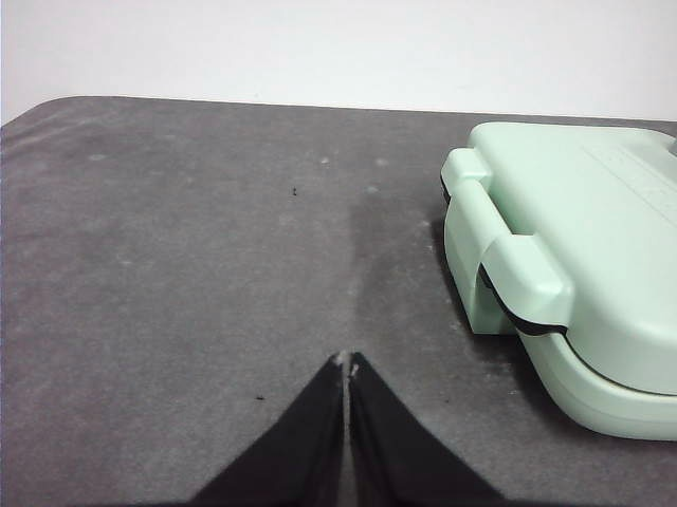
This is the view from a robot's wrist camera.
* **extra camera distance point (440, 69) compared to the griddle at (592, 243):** 44 centimeters.
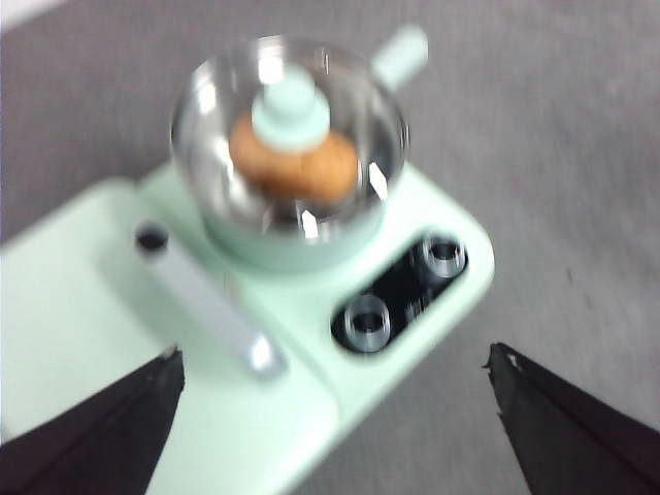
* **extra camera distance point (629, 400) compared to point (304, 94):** 12 centimeters.
